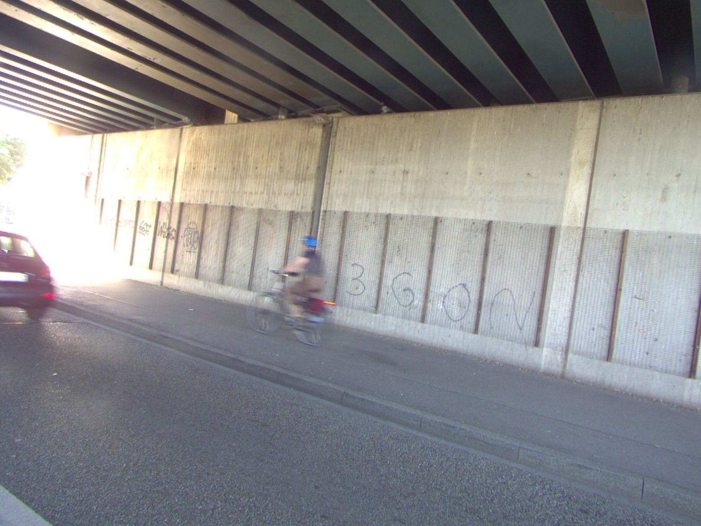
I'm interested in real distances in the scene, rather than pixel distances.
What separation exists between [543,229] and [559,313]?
1392 millimetres

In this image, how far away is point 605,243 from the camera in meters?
6.82

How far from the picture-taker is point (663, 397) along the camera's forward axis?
627cm

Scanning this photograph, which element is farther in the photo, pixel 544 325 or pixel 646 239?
pixel 544 325

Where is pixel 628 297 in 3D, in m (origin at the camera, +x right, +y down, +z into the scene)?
(4.32, 0.51, 6.60)

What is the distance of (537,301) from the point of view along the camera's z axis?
7.29 meters

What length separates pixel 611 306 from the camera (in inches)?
264

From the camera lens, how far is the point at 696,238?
243 inches

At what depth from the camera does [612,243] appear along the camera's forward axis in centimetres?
675

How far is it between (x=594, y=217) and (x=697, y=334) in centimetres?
218

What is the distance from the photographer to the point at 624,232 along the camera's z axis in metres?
6.68

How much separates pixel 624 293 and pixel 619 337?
26.2 inches

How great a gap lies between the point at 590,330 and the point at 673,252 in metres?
1.61

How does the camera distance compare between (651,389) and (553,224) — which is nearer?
(651,389)

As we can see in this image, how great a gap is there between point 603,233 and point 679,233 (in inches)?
38.9

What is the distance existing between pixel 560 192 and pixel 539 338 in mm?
2386

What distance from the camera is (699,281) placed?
614cm

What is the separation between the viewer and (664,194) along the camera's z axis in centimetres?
646

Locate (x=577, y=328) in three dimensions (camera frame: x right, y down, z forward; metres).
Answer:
(3.71, 1.03, 6.94)

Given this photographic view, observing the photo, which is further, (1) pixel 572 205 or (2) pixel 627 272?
(1) pixel 572 205

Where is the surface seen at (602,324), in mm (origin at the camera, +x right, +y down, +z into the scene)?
(4008, 948, 6749)
